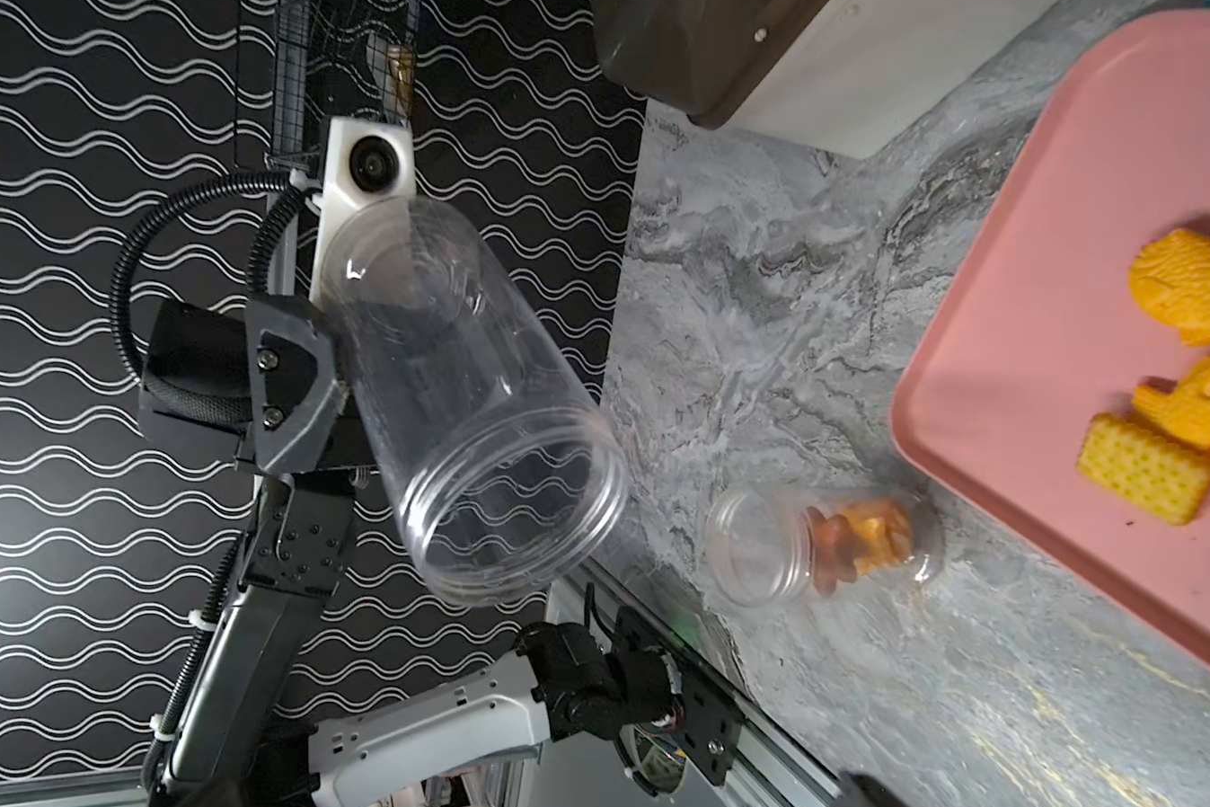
If this photo were printed as a transparency, would the emptied jar appear on the right or left when viewed face-up?
Answer:
Right.
To centre the emptied jar in a zoomed-in view, which direction should the view window pan, right or left?
Answer:
Right.
